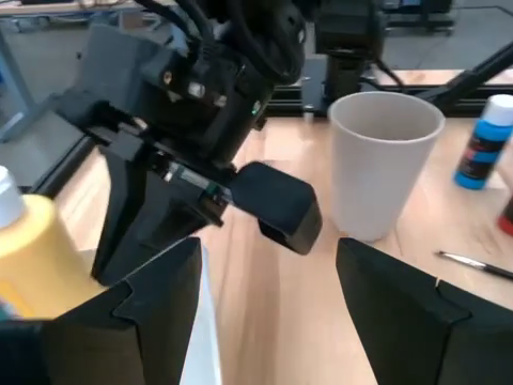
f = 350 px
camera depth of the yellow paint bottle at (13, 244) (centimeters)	17
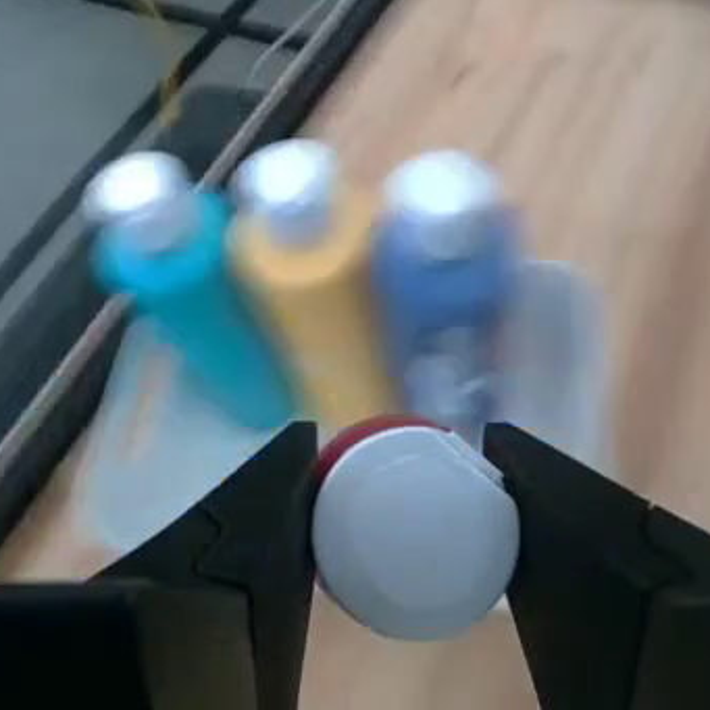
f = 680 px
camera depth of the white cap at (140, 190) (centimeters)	22
